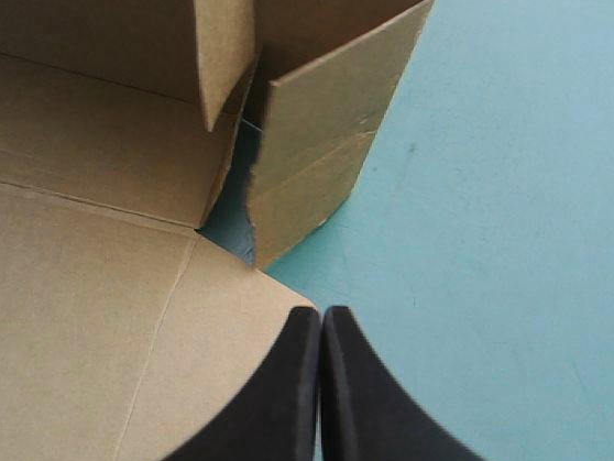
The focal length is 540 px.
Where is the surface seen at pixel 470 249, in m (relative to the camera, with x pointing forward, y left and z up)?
(0.391, -0.117, -0.013)

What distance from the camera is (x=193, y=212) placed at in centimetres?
36.5

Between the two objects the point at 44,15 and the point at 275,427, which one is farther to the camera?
the point at 44,15

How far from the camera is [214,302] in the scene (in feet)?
1.117

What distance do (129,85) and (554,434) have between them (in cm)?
36.9

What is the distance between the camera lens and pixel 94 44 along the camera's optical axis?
0.357 meters

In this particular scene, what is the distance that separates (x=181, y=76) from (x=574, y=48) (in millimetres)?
354

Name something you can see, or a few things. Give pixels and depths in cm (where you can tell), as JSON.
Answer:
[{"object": "raised side wall", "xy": [328, 129]}, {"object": "box", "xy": [75, 326], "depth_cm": 32.1}]

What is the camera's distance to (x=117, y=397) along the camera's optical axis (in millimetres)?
309

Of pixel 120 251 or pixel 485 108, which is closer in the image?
pixel 120 251

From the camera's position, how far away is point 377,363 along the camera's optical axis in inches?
3.73

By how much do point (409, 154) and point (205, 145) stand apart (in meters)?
0.155

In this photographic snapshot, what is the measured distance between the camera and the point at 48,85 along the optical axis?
38.6 cm

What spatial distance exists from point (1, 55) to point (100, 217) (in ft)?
0.489

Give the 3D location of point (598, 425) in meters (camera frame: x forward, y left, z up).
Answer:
(0.354, -0.186, -0.124)

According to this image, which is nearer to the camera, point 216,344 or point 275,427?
point 275,427

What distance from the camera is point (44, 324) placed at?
12.54 inches

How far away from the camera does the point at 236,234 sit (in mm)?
369
